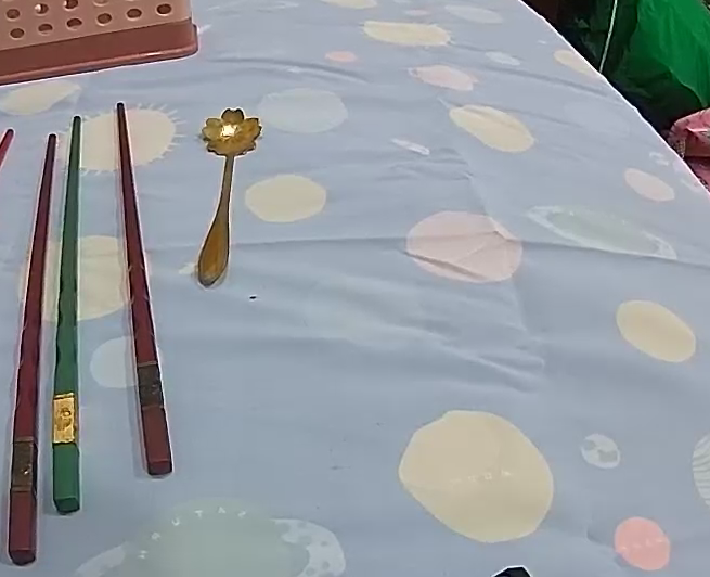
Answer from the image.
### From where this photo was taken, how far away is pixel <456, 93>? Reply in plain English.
Depth: 39.3 centimeters.

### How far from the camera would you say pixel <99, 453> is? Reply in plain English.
18.8 centimeters or so.

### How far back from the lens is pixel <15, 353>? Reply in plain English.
The depth is 21.5 centimeters.

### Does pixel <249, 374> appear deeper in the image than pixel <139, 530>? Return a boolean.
True

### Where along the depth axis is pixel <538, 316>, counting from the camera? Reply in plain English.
25.3 centimeters or so.

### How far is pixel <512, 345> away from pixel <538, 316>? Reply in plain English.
approx 2.1 centimeters

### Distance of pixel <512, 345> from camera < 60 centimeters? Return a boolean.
True

